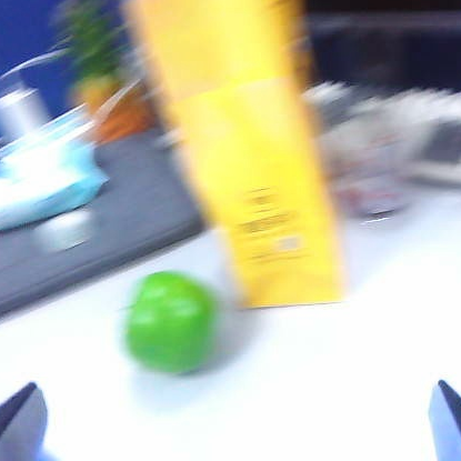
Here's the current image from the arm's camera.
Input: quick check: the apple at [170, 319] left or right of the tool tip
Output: left
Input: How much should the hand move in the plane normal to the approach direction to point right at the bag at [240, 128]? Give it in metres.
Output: 0.029 metres left, 0.067 metres down
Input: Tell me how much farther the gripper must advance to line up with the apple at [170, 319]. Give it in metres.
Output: 0.210 metres
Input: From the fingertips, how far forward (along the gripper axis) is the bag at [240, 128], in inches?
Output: 10.5 inches
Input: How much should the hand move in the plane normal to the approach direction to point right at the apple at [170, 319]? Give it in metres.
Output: 0.082 metres left, 0.198 metres down
